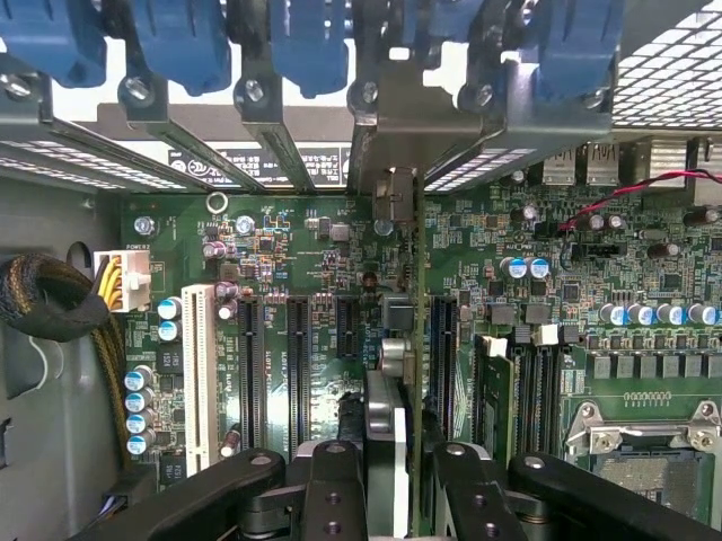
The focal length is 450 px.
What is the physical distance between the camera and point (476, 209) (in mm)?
191

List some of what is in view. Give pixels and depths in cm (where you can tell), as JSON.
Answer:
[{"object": "motherboard", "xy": [631, 338], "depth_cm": 19.7}, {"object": "gpu", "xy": [420, 338]}]

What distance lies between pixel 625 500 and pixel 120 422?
18.6 cm

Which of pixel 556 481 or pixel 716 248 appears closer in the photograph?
pixel 556 481

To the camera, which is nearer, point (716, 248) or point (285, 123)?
point (285, 123)

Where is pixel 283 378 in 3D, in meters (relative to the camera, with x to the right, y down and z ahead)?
(-0.033, 0.044, 0.191)

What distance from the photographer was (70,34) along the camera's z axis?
0.065 metres

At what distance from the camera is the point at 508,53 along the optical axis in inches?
3.05

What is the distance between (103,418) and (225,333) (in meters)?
0.061

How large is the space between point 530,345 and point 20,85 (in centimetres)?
18.4

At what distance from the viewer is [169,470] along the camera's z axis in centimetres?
18.8

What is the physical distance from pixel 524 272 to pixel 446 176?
0.235 ft

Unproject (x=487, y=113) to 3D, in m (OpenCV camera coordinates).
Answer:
(0.024, -0.030, 0.082)

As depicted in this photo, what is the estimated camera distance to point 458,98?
81mm

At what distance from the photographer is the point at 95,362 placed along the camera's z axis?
7.05 inches

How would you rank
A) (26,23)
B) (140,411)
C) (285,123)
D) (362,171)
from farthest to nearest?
(140,411), (362,171), (285,123), (26,23)

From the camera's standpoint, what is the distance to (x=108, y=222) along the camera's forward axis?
186 millimetres

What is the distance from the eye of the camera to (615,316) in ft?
0.617
